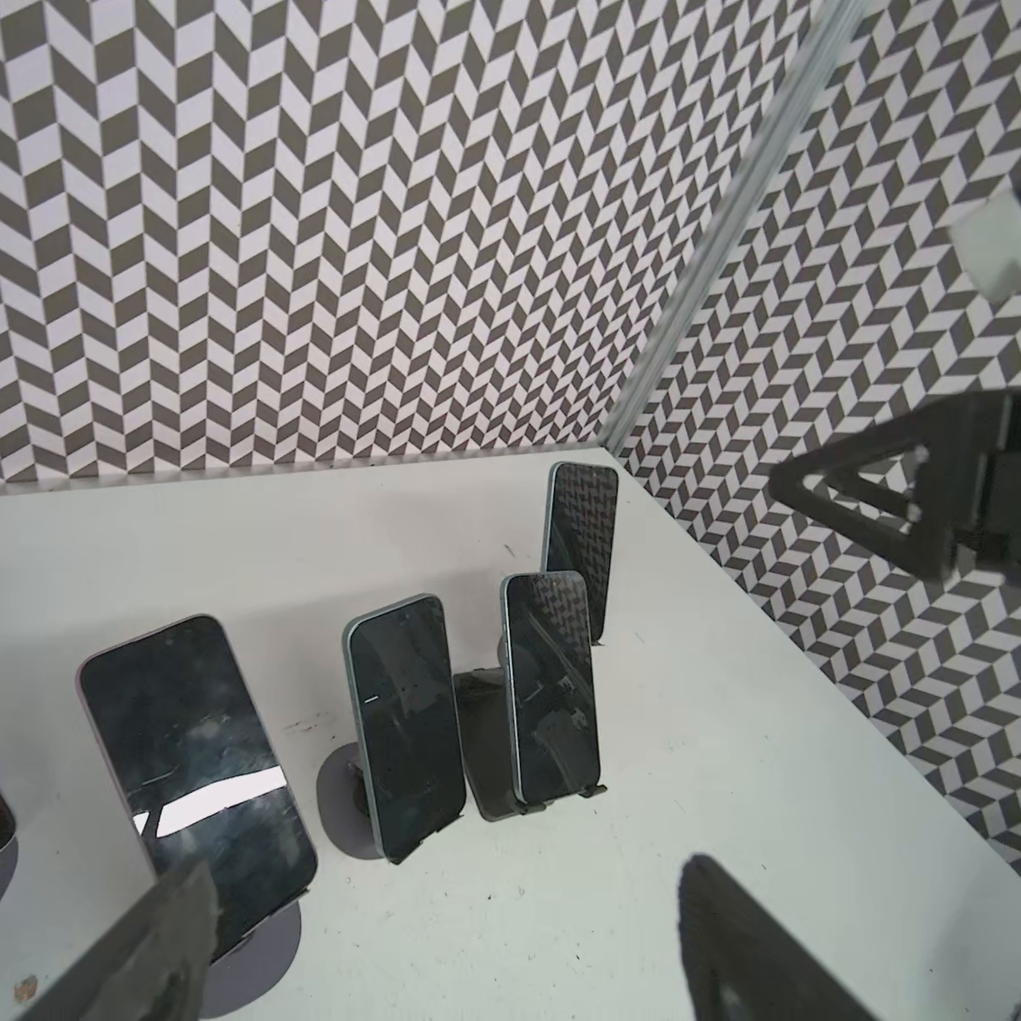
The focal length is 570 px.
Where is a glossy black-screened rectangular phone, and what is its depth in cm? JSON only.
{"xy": [398, 664], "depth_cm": 34.8}
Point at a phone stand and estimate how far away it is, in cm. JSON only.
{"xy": [341, 789], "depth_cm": 41.4}
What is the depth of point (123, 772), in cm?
27.0
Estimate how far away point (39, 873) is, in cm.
33.0
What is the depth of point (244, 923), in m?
0.282
